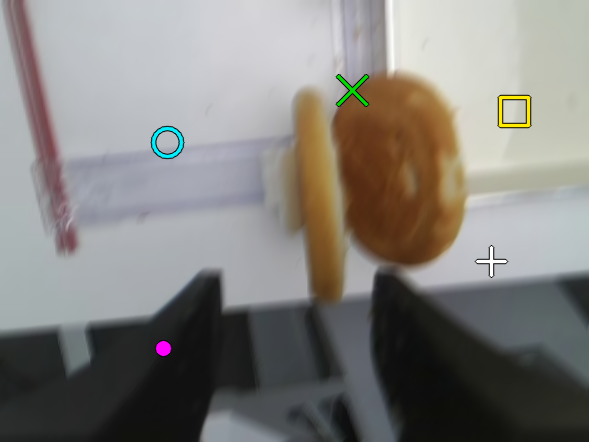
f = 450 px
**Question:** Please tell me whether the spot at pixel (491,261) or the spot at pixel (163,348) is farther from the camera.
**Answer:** The spot at pixel (491,261).

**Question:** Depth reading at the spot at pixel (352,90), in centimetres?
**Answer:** 21.1 centimetres.

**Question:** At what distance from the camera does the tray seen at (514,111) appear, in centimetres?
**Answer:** 25.4 centimetres.

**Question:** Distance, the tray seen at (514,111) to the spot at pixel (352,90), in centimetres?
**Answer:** 10.5 centimetres.

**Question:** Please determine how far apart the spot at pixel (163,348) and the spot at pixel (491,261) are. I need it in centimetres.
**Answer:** 24.6 centimetres.

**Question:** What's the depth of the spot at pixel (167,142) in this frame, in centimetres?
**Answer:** 24.9 centimetres.

